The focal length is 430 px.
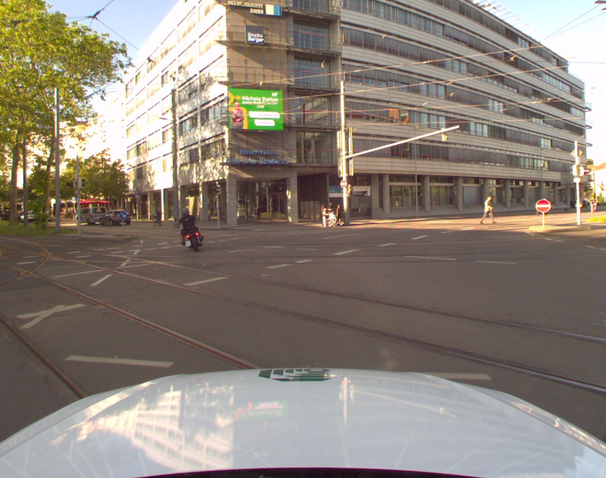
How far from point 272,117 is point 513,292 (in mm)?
30204

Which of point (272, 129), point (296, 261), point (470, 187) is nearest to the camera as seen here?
point (296, 261)

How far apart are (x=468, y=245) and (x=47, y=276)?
480 inches

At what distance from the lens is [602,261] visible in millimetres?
10223

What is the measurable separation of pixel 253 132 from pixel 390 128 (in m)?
13.3

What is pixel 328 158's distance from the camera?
3947 cm

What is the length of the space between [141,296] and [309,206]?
35558mm

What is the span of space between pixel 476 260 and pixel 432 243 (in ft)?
17.7

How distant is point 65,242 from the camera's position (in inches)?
773

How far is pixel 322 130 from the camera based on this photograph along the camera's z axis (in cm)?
3678

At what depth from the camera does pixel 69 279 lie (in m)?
9.05

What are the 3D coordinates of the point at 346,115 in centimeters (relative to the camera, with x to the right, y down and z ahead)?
(392, -1099, 3856)

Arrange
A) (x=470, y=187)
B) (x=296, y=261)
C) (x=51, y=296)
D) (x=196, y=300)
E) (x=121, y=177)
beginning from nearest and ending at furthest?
1. (x=196, y=300)
2. (x=51, y=296)
3. (x=296, y=261)
4. (x=470, y=187)
5. (x=121, y=177)

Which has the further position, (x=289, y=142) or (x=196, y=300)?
(x=289, y=142)

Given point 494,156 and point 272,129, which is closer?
point 272,129

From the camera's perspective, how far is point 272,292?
7.30 metres

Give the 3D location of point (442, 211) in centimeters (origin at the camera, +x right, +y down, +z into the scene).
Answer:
(1466, -296, 4634)

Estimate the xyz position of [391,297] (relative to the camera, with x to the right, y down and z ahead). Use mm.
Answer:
(1358, 875, 6859)

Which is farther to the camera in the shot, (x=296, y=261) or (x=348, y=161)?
(x=348, y=161)

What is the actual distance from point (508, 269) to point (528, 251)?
3699 millimetres

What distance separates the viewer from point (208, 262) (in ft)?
37.2

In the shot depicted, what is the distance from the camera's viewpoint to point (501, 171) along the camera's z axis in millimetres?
53230

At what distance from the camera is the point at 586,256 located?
1113 cm
